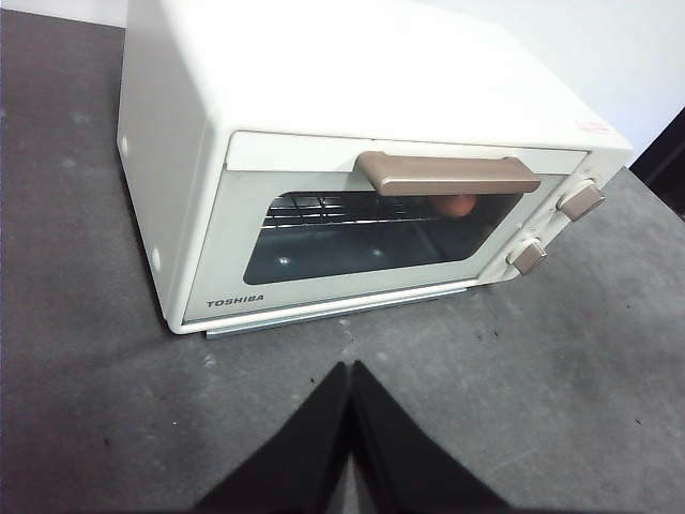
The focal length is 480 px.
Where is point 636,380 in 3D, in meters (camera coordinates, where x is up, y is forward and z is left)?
(-0.136, 0.540, -0.315)

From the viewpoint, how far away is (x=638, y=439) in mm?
479

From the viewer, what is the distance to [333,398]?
0.323 feet

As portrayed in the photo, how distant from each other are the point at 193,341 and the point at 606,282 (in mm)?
548

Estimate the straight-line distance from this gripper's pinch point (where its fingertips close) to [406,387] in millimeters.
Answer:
305

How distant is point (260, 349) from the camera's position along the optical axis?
384 mm

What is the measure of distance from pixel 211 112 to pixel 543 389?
1.327ft

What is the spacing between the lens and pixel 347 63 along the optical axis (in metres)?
0.300

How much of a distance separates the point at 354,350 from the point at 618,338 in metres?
0.353

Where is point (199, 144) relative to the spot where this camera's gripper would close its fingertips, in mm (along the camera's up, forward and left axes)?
(85, 115, 75)

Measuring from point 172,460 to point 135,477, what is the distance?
0.074ft

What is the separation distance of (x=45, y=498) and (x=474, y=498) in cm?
29.3

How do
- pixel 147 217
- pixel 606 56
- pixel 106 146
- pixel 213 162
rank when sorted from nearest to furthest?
1. pixel 213 162
2. pixel 147 217
3. pixel 106 146
4. pixel 606 56

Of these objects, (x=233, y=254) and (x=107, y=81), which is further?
(x=107, y=81)

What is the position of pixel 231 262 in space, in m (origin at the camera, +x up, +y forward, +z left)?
(-0.003, 0.302, 0.074)

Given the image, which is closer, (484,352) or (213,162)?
(213,162)

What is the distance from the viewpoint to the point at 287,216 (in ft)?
1.523

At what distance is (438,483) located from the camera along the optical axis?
0.069 metres

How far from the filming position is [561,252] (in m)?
0.667

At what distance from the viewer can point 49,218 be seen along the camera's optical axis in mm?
391

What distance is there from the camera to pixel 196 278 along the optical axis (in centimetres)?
30.0

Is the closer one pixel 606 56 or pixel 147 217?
pixel 147 217

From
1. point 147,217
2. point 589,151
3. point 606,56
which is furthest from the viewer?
point 606,56

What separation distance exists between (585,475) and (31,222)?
19.90 inches

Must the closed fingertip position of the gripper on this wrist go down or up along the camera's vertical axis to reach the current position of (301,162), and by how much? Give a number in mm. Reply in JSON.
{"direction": "up", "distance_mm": 80}

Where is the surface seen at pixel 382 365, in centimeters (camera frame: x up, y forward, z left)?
(-9.4, 41.9, -2.8)

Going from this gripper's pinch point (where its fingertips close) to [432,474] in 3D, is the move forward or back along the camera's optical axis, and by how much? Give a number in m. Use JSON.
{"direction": "back", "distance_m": 0.052}
